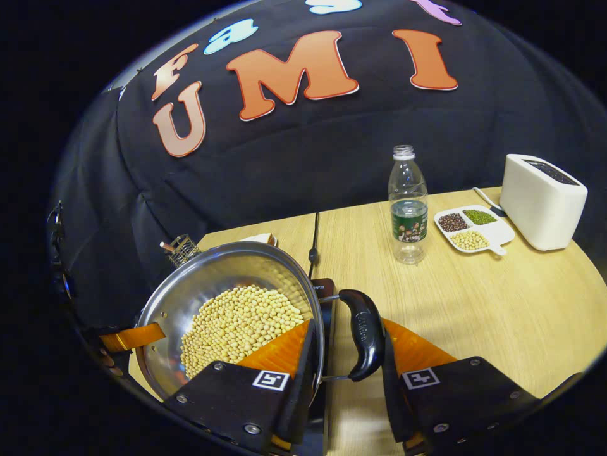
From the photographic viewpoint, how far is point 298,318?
177 millimetres

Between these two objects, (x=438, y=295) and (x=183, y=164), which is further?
(x=183, y=164)

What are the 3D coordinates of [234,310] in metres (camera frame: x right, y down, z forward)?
(-0.086, 0.107, 0.211)

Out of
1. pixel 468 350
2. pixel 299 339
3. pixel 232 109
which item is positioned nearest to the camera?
pixel 299 339

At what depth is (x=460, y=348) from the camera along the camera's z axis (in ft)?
0.486

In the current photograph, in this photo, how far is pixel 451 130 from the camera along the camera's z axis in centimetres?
40.4

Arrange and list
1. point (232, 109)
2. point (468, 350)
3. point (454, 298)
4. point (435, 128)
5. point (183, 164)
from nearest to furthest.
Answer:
point (468, 350) < point (454, 298) < point (435, 128) < point (232, 109) < point (183, 164)

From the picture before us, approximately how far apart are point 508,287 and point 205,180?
34.98 inches

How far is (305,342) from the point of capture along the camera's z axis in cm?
10.3

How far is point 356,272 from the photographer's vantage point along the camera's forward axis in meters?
0.338

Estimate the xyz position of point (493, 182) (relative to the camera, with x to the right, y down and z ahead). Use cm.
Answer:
(64.4, -19.5, 44.8)

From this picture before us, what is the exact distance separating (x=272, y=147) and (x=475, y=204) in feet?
1.916

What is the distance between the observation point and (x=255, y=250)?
209 mm

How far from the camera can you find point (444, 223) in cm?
33.6

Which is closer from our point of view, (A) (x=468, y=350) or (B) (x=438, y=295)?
(A) (x=468, y=350)

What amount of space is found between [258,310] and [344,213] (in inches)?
15.42

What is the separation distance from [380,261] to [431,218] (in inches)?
7.05

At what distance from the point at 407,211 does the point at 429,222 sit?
0.564 ft

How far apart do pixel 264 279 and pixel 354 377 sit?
0.158 metres

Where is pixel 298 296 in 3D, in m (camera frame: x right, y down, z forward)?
(-0.007, 0.074, 0.184)

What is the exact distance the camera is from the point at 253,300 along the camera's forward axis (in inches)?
8.37

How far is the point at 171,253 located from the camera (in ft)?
1.637
